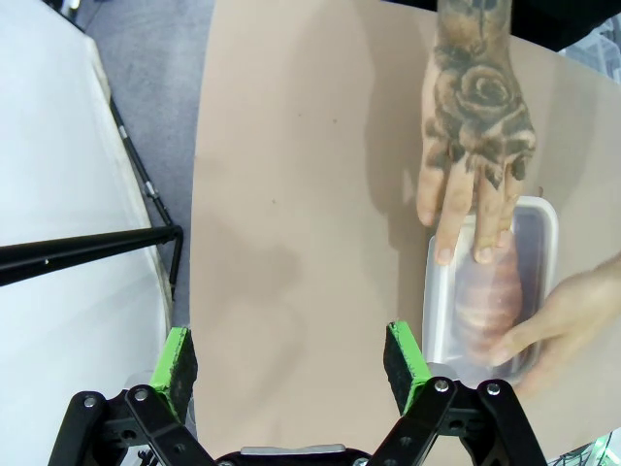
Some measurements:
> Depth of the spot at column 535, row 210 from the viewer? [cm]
roughly 29.1 cm
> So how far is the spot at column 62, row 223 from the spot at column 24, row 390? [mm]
roughly 407 mm
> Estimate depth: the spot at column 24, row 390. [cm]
roughly 44.4 cm
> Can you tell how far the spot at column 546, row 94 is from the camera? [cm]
roughly 33.0 cm
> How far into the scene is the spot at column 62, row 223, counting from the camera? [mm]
roughly 695 mm
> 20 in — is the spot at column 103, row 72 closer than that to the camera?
no
